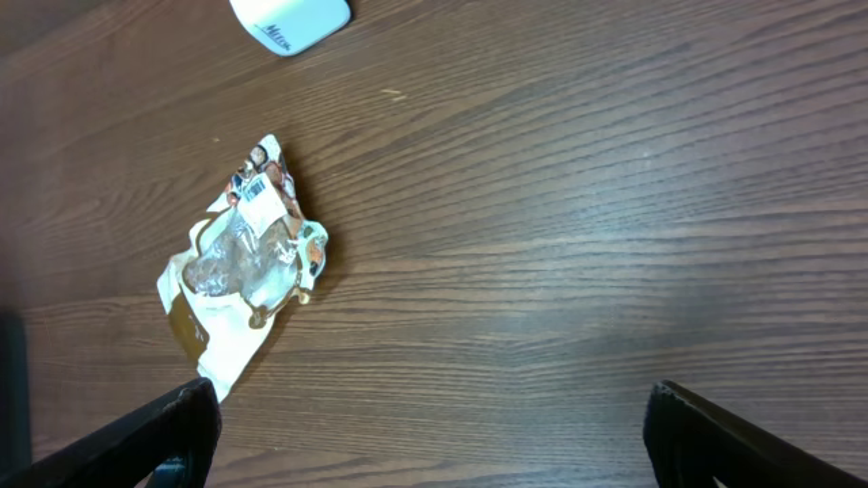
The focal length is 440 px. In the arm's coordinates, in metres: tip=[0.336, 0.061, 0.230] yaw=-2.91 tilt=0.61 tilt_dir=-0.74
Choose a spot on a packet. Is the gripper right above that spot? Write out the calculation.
Packet: pixel (251, 263)
Spot straight below the gripper: (554, 311)
Offset right in the image ~ -0.263 m
Offset up in the image ~ 0.035 m
Image right, in the arm's axes = (cos(yaw), sin(yaw)) = (cos(-2.91), sin(-2.91)) = (-0.973, -0.230)
Image up, in the arm's axes = (-sin(yaw), cos(yaw)) = (0.230, -0.973)
Move = offset right * image right + offset up * image up = -0.263 * (-0.973, -0.230) + 0.035 * (0.230, -0.973) = (0.264, 0.026) m
Target = tip + move = (0.336, 0.061) + (0.264, 0.026) = (0.600, 0.087) m
Length of the move = sqrt(0.264**2 + 0.026**2) = 0.265 m
Lined up (within 0.02 m)? 0.265 >= 0.02, so no
